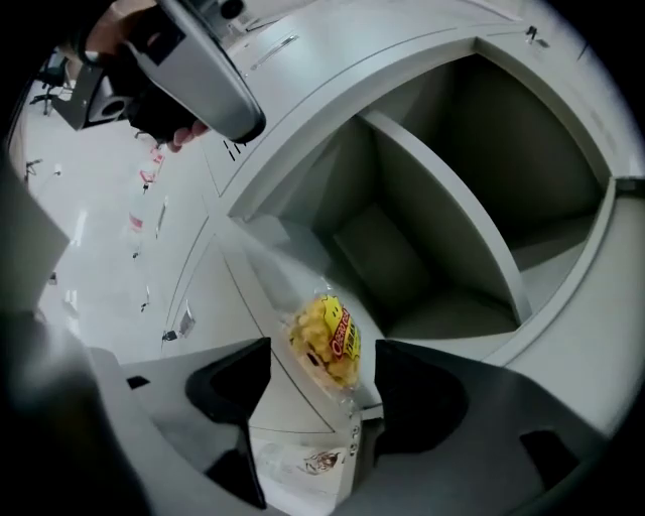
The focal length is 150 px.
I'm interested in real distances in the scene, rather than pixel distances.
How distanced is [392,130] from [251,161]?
0.511ft

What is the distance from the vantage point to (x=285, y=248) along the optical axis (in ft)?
0.714

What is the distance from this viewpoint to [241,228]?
0.157 m

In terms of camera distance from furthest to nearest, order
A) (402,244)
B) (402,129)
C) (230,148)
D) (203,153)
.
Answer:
(402,244) > (203,153) > (230,148) > (402,129)

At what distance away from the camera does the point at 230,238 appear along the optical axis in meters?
0.147

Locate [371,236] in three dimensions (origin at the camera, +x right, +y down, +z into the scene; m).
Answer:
(0.157, -0.082, 0.476)

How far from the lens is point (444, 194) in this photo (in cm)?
12.8

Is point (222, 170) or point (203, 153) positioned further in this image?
point (203, 153)

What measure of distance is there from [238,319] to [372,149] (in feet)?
1.029

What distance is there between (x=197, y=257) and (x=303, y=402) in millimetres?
228

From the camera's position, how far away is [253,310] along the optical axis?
0.137 metres

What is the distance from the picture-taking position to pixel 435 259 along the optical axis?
1.080ft

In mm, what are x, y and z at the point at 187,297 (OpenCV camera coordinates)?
(-225, 60, 202)

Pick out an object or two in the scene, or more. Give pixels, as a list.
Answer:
- yellow snack bag (328, 338)

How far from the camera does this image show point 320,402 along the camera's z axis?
11.2 cm

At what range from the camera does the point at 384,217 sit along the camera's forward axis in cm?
45.9

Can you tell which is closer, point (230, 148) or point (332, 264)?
point (230, 148)

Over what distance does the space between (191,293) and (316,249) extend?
0.246 meters
